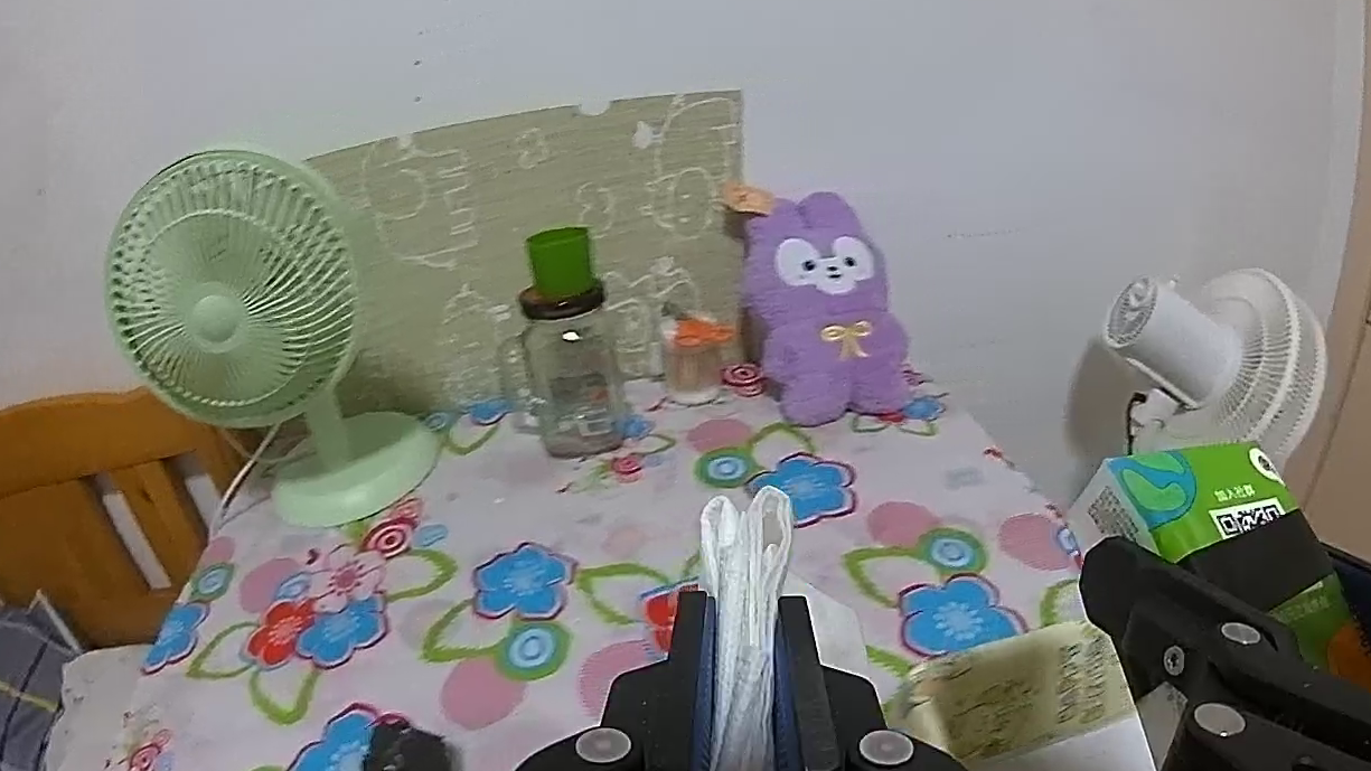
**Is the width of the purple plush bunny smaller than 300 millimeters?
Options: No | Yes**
Yes

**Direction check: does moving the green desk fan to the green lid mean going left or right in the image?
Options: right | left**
right

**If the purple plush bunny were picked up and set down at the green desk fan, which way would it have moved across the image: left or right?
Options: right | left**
left

